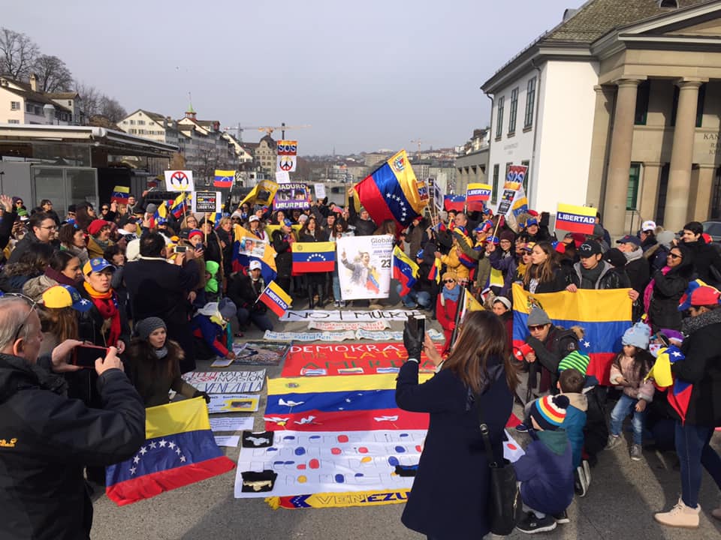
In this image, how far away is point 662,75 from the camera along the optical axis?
2309cm

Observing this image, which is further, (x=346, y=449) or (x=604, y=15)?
(x=604, y=15)

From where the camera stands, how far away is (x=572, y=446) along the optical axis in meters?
4.50

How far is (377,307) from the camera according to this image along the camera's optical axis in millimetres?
11383

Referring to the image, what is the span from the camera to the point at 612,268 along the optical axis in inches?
265

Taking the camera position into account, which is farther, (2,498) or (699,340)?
(699,340)

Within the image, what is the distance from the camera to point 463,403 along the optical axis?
2787 millimetres

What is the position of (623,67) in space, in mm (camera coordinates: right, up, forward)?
(10980, 8443, 23031)

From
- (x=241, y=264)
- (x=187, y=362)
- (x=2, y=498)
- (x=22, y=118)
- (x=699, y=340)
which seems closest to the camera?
(x=2, y=498)

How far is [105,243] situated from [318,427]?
189 inches

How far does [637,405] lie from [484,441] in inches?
126

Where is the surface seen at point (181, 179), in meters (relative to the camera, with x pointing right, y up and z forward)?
(-4.07, 2.05, 12.53)

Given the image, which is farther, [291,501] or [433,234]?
[433,234]

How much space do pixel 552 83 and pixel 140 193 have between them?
24.3m

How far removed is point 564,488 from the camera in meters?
3.99

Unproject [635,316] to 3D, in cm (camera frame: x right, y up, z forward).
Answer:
(418, -70, 840)

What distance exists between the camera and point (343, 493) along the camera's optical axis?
4.46m

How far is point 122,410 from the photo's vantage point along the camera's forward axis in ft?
6.85

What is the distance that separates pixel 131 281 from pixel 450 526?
4.40m

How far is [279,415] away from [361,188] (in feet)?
22.0

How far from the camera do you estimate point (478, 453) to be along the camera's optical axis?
2.82 metres

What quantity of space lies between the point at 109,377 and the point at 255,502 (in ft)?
8.57

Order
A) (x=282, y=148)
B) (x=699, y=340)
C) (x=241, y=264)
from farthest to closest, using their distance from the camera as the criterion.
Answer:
(x=282, y=148) → (x=241, y=264) → (x=699, y=340)
